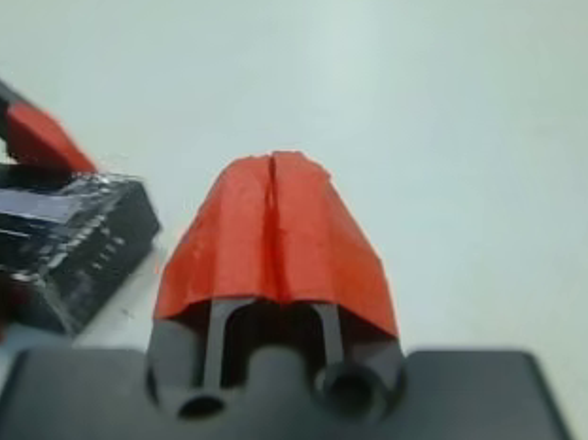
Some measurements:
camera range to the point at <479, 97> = 29.2 cm
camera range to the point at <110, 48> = 42.4 cm
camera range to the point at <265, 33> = 41.0 cm
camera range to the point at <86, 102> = 34.5 cm
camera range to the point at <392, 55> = 34.8 cm
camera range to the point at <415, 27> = 37.9 cm
